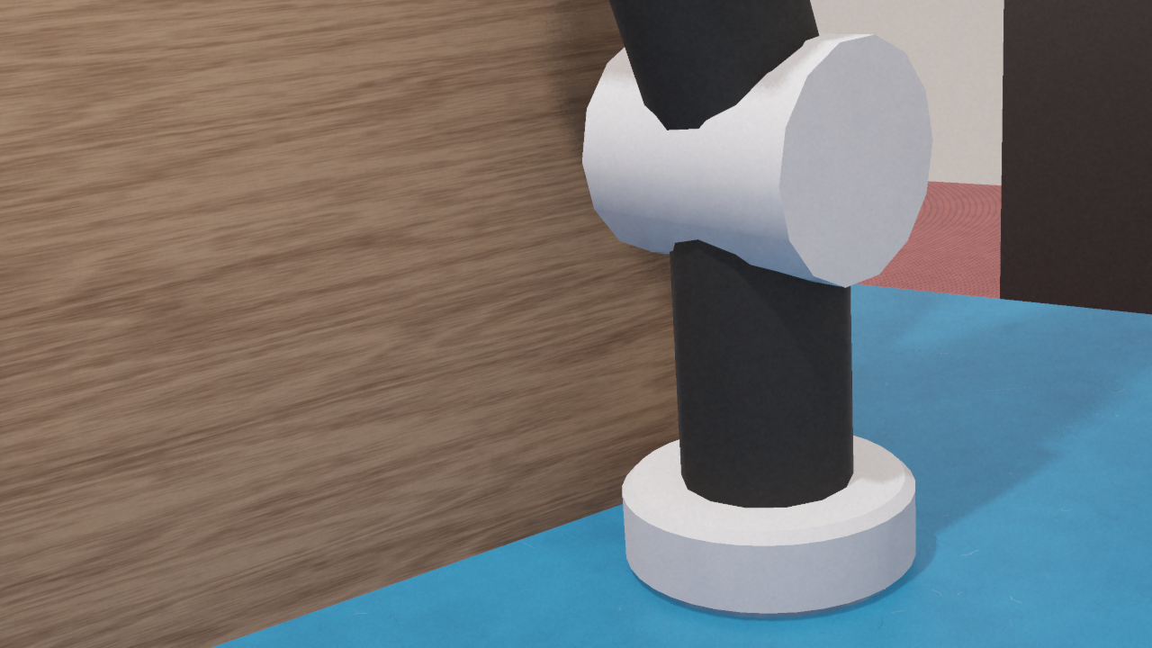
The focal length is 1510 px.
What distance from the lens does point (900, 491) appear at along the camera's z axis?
0.572 meters

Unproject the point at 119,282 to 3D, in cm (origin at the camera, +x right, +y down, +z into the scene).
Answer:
(-15.6, -1.4, 51.6)

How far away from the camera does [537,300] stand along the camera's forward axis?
24.29 inches

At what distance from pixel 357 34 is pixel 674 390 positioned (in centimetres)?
21.9

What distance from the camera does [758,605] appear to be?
55.2 cm

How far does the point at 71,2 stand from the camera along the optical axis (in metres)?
0.488

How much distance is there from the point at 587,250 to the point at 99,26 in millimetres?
218

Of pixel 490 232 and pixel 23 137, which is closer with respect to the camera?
pixel 23 137

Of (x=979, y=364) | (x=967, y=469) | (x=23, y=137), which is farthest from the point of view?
(x=979, y=364)

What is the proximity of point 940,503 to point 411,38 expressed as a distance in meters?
0.295

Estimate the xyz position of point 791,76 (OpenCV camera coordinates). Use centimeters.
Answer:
(7.2, -8.3, 50.3)

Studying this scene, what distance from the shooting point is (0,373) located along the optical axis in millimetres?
499

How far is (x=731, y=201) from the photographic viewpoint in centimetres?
51.8

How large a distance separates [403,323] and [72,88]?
15.3cm

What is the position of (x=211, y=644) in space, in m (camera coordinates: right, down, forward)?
(-0.136, 0.120, 0.564)

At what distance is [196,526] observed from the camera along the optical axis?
0.551 metres

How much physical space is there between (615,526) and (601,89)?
0.192 metres

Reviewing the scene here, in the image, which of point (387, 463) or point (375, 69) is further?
point (387, 463)

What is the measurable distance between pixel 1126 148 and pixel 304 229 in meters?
1.845

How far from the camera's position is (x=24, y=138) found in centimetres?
48.9

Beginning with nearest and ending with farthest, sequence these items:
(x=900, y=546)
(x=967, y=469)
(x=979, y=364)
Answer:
(x=900, y=546), (x=967, y=469), (x=979, y=364)

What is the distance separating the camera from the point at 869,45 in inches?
20.43
